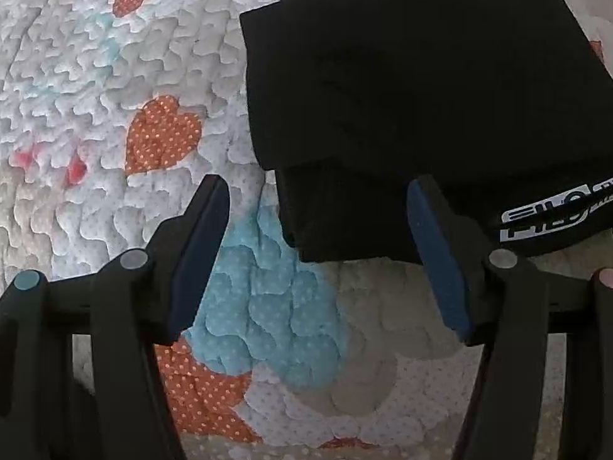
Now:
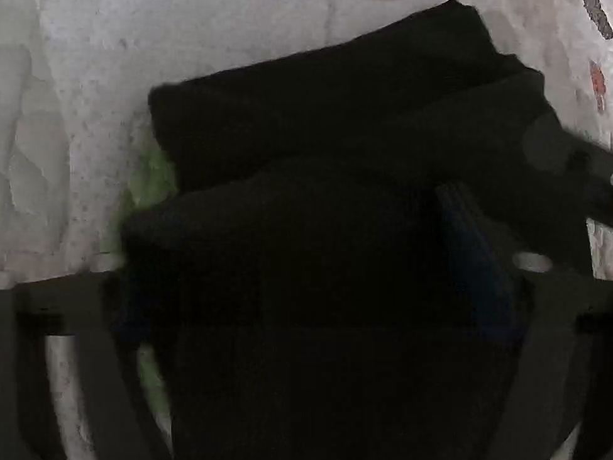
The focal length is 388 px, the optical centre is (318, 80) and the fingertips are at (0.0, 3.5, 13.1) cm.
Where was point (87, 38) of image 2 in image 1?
[256, 0]
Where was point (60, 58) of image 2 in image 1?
[244, 8]
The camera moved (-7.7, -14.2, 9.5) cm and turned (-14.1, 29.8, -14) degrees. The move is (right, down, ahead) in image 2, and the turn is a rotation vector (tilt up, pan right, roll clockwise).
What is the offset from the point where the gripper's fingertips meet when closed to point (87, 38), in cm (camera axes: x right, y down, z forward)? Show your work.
Match in image 1: (256, 0)
Lens distortion: significant, but it mostly cancels in the depth
Without the rotation = (256, 0) rotated by (14.1, -29.8, 14) degrees = (32, -195)
Disparity in y = -195 - 38 = -233 px
Pixels from centre = -195 - 80 = -275 px
Depth = (focal length * move down - pixels from centre * move ahead) / disparity = (388 * (-14.2) - (-275) * 9.5) / (-233) = (-5509.6 - (-2612.5)) / (-233) = -2897.1 / (-233) = 12.4 cm
Right of the camera ~ -8.6 cm
Down from the camera ~ -1.6 cm
Offset = (right, down, depth) - fingertips = (-8.6, -1.6, 12.4) - (0.0, 3.5, 13.1) = (-8.6, -5.1, -0.7) cm
Between the fingers? no
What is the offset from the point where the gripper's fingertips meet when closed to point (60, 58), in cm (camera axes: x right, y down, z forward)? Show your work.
Match in image 1: (244, 8)
Lens distortion: significant, but it mostly cancels in the depth
Without the rotation = (244, 8) rotated by (14.1, -29.8, 14) degrees = (10, -192)
Disparity in y = -192 - 58 = -250 px
Pixels from centre = -192 - 80 = -272 px
Depth = (focal length * move down - pixels from centre * move ahead) / disparity = (388 * (-14.2) - (-272) * 9.5) / (-250) = (-5509.6 - (-2584)) / (-250) = -2925.6 / (-250) = 11.7 cm
Right of the camera ~ -9.3 cm
Down from the camera ~ -0.8 cm
Offset = (right, down, depth) - fingertips = (-9.3, -0.8, 11.7) - (0.0, 3.5, 13.1) = (-9.3, -4.3, -1.4) cm
Between the fingers? no
